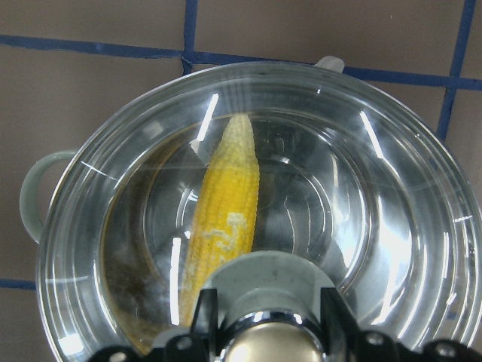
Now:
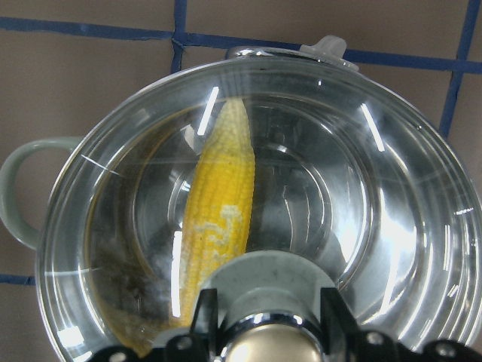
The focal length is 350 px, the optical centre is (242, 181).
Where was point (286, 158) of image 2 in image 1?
[288, 169]
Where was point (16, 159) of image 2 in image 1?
[39, 169]
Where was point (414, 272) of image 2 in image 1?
[411, 274]
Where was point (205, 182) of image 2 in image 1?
[213, 191]
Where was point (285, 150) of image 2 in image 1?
[287, 161]
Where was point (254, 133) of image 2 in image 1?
[259, 146]
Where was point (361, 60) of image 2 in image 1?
[360, 77]
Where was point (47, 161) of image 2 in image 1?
[61, 171]
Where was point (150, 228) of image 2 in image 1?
[160, 235]
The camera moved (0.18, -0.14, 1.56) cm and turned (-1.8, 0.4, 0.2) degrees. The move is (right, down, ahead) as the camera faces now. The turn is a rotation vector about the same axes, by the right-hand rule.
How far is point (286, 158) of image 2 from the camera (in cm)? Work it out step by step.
In image 1: (288, 169)
Lens distortion: small
Without the rotation = (288, 169) rotated by (1.8, -0.4, -0.2) degrees = (286, 158)
Parallax in x = 286 - 286 = 0 px, too small to triangulate
Depth by eye ≈ 27.5 cm
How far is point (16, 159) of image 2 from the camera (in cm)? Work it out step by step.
In image 1: (39, 169)
Lens distortion: small
Without the rotation = (39, 169) rotated by (1.8, -0.4, -0.2) degrees = (35, 159)
Parallax in x = 35 - 16 = 19 px
Pixels from centre = 35 - 242 = -207 px
Depth = (focal length * move right - pixels from centre * move ahead) / parallax = (350 * 0.18 - (-207) * 1.56) / 19 = (63 - (-322.92)) / 19 = 385.92 / 19 = 20.3 cm
